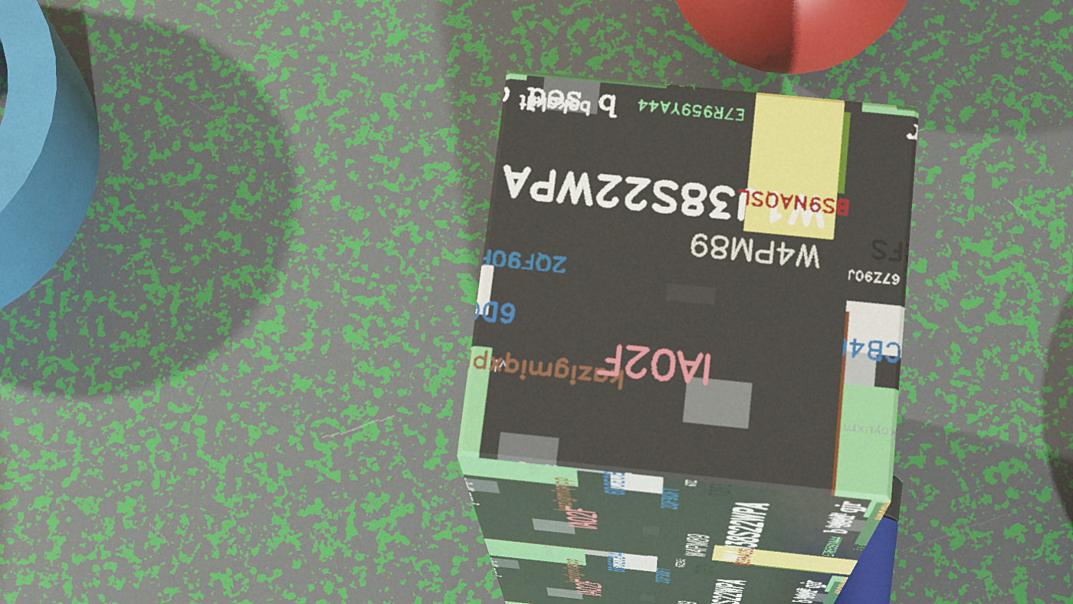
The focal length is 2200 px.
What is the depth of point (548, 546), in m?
0.439
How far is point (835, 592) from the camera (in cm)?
45.1
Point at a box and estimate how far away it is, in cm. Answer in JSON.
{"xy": [687, 341], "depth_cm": 37.2}
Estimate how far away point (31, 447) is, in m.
0.580
